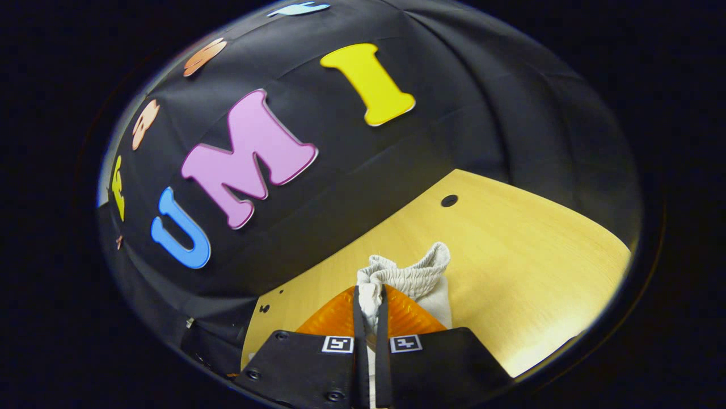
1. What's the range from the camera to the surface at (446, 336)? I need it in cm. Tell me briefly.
Measured from the camera, the surface at (446, 336) is 5.6 cm away.
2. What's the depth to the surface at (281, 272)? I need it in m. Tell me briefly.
The distance from the camera to the surface at (281, 272) is 0.569 m.
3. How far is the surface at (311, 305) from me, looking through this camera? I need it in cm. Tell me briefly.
The surface at (311, 305) lies at roughly 43.1 cm from the camera.
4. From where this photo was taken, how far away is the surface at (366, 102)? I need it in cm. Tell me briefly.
The depth of the surface at (366, 102) is 39.1 cm.
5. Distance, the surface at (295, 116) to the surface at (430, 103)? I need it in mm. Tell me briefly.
The distance separating the surface at (295, 116) and the surface at (430, 103) is roughly 391 mm.
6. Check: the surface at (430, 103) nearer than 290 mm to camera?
No.
